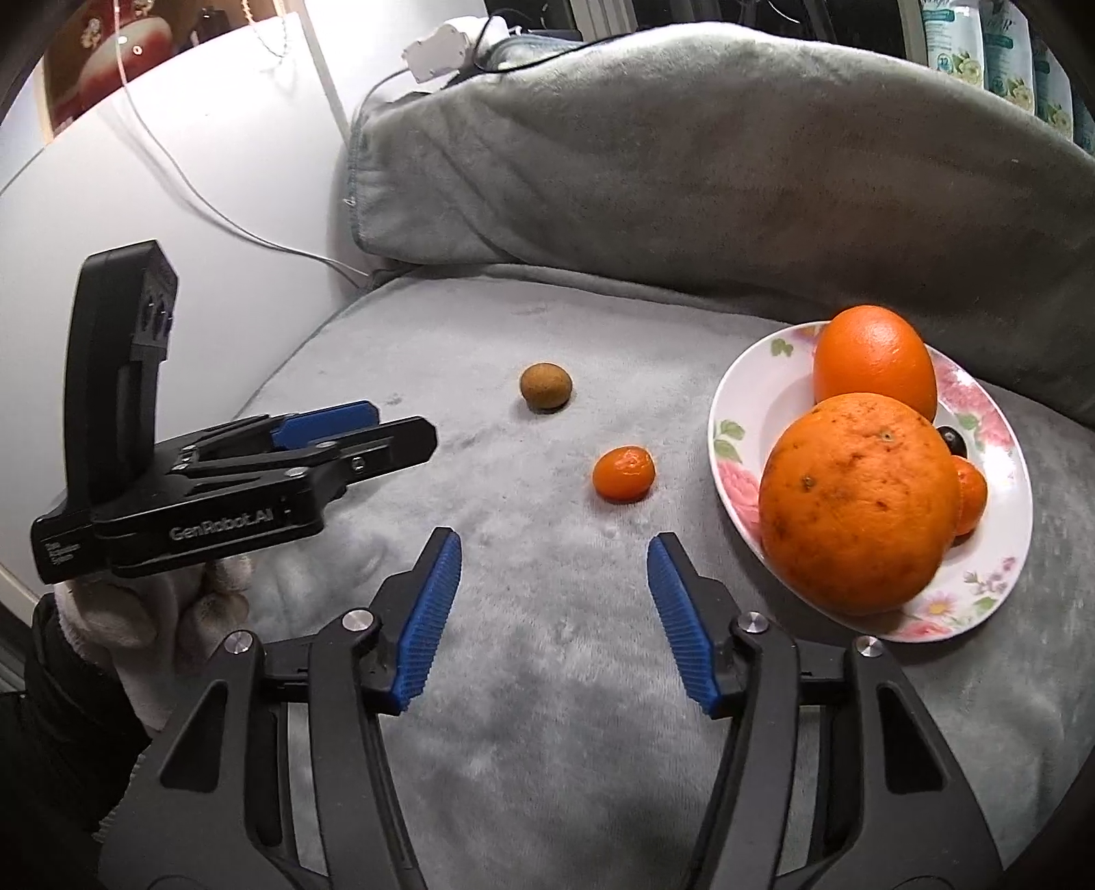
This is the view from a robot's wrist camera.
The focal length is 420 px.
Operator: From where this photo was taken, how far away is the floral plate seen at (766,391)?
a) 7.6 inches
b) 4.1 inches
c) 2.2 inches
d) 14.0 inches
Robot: a)
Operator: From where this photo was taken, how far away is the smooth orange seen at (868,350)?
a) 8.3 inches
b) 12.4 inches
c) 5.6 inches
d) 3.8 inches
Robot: c)
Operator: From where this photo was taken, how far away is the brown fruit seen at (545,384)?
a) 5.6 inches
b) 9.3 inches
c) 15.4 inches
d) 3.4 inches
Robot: b)
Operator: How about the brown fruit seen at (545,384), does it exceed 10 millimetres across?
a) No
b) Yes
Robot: b)
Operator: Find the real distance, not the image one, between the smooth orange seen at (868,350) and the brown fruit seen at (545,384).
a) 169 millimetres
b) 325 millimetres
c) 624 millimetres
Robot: a)
